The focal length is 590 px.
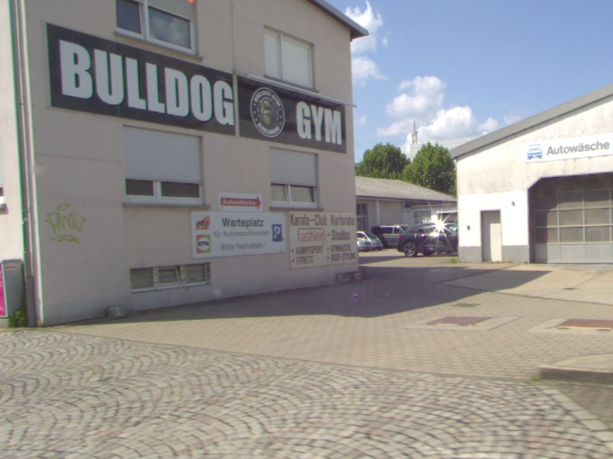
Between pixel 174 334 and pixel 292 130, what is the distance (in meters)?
7.91

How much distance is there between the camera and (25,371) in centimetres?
719

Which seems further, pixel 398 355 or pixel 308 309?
pixel 308 309

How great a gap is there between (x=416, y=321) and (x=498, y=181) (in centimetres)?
1457

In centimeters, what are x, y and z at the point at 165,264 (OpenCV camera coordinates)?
(-290, 72, 1297)

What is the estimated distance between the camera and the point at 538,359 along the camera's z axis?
6.08 metres

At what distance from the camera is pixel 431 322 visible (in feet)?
29.5

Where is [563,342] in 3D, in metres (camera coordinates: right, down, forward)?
(3.19, 1.34, 6.89)

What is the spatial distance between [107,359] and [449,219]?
167ft

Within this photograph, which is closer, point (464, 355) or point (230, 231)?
point (464, 355)

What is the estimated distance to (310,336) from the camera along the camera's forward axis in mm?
8633

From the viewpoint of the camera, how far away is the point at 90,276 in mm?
11680

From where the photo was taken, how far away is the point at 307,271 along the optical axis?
16.3 meters

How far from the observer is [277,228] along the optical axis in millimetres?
15460

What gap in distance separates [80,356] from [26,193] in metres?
4.30

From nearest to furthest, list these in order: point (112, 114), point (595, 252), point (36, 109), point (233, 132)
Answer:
point (36, 109), point (112, 114), point (233, 132), point (595, 252)

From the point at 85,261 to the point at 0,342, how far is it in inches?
92.9

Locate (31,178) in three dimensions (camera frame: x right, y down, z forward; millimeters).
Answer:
(-4684, -840, 11139)

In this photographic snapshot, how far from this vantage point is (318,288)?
15865mm

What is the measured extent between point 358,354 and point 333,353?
1.20 ft

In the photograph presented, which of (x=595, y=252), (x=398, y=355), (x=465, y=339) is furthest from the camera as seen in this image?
(x=595, y=252)

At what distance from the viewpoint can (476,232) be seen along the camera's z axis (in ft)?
76.1
